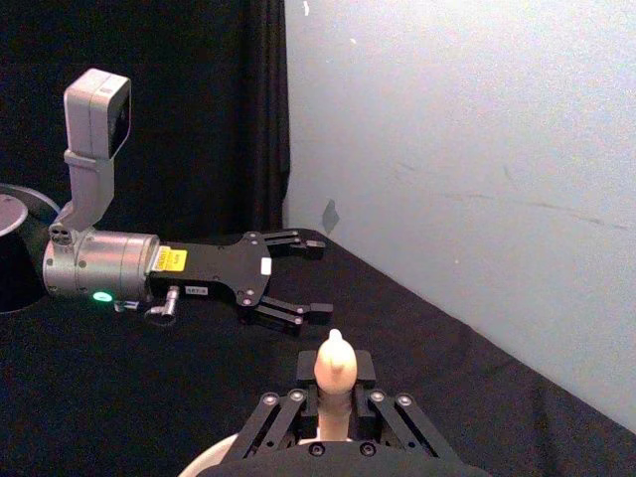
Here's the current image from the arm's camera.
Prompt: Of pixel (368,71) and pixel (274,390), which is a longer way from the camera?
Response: pixel (368,71)

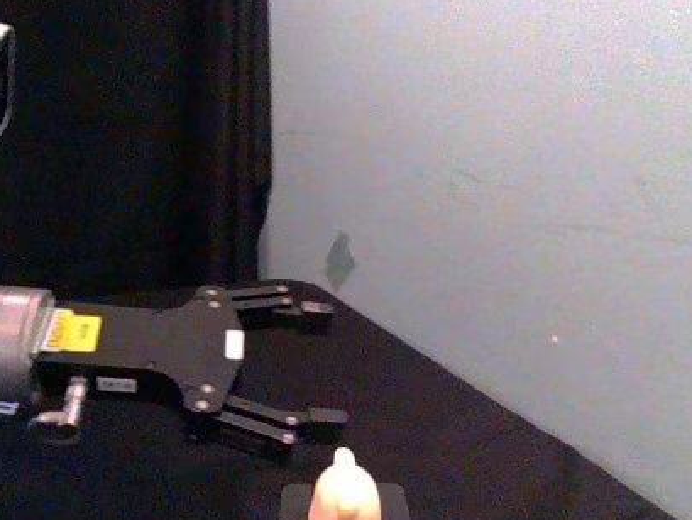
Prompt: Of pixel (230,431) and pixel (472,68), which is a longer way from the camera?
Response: pixel (472,68)

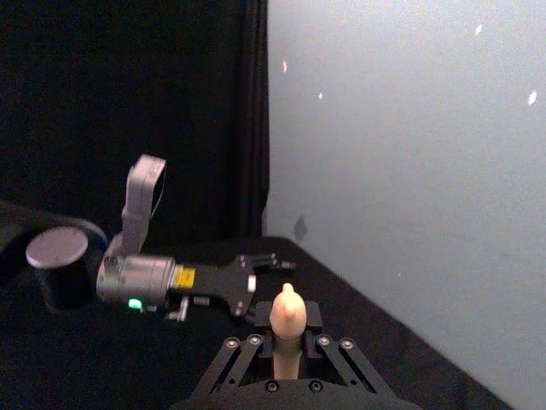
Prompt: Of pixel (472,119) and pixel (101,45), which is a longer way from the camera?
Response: pixel (101,45)

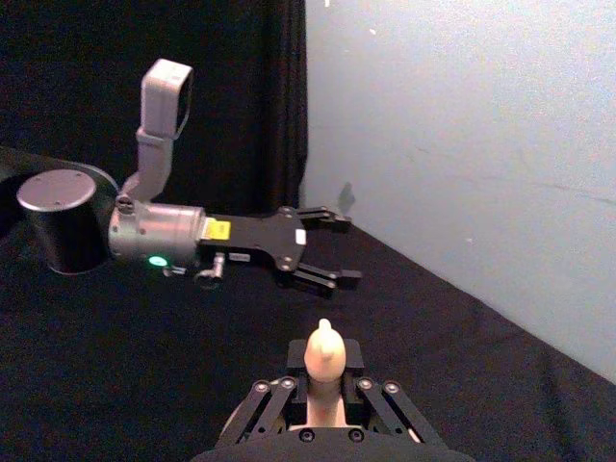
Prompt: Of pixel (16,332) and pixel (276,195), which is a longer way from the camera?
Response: pixel (276,195)

